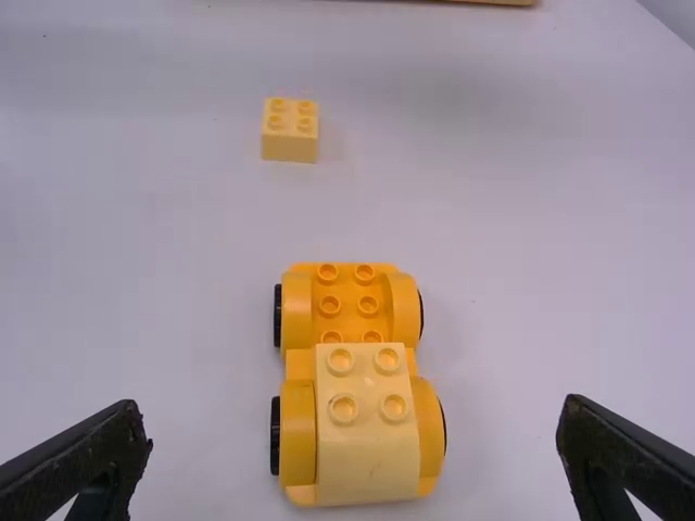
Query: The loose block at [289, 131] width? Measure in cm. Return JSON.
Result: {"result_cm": 3.3}
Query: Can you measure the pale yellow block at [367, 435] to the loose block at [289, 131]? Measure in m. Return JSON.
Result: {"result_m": 0.173}
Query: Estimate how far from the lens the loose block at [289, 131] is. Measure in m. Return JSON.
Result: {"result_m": 0.242}
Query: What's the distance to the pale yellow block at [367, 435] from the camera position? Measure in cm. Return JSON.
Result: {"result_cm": 13.3}
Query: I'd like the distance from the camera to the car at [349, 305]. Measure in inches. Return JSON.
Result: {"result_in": 7.1}
